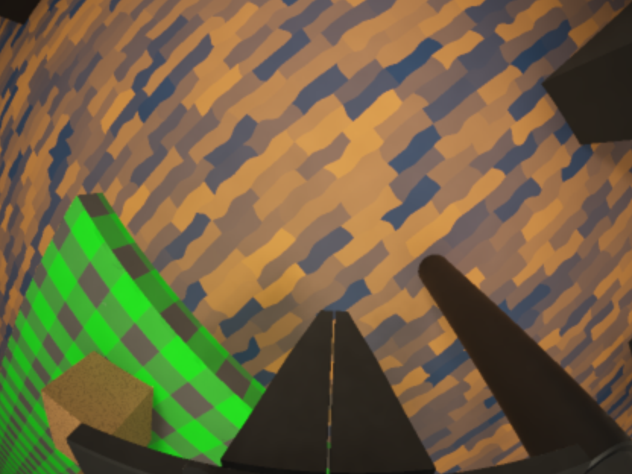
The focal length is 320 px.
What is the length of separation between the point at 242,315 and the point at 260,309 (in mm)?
63

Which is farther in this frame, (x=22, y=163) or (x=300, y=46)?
(x=22, y=163)

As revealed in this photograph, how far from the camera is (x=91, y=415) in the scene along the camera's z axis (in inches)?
5.36

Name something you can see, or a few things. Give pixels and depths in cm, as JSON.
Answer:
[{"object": "box", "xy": [97, 403], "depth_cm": 14.7}]

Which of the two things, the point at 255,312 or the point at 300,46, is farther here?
the point at 255,312

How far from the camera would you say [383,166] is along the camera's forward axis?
80.0cm

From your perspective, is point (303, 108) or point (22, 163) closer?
point (303, 108)

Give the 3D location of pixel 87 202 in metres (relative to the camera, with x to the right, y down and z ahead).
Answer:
(-0.148, -0.020, 0.173)

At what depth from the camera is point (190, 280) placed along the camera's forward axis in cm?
92.0

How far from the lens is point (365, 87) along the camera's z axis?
768 millimetres

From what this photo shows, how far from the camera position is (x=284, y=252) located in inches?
34.28

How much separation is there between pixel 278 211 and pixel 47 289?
2.250ft

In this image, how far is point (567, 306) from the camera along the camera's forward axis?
0.80 m

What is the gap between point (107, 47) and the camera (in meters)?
0.82

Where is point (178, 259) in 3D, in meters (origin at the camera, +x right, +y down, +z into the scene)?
(-0.413, 0.068, 0.913)

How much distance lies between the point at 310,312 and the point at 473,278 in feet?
1.53

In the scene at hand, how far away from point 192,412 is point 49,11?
65.21 inches

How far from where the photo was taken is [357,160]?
80.5cm
